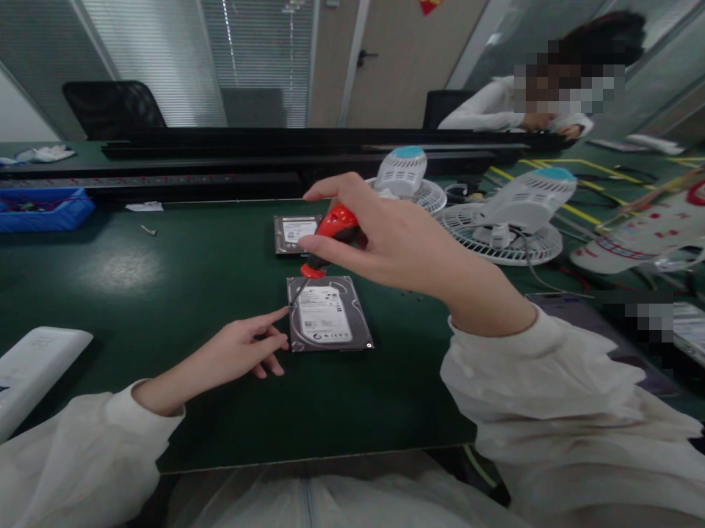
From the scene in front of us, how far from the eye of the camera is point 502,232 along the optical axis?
431 millimetres

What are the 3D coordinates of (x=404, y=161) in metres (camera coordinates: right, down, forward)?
(0.088, -0.252, 0.483)

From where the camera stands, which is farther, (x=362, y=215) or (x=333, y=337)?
(x=333, y=337)

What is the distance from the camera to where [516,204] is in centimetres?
43.0

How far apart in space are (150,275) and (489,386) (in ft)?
1.49

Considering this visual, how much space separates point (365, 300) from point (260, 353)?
178 mm

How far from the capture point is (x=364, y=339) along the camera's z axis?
11.62 inches

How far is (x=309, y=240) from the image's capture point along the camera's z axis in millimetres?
163

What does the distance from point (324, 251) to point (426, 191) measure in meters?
0.48

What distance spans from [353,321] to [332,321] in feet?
0.09

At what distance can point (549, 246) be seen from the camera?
1.622 feet

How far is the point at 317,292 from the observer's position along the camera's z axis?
33.6cm

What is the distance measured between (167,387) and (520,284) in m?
0.56

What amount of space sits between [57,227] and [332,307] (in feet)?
1.85

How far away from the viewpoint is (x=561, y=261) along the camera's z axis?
1.750 ft

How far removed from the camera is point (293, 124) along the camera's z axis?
93.26 inches

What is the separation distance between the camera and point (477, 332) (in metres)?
0.21

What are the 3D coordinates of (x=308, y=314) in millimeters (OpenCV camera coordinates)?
(-59, 91, 302)

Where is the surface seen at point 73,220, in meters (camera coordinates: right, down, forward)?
(-0.557, -0.121, 0.349)
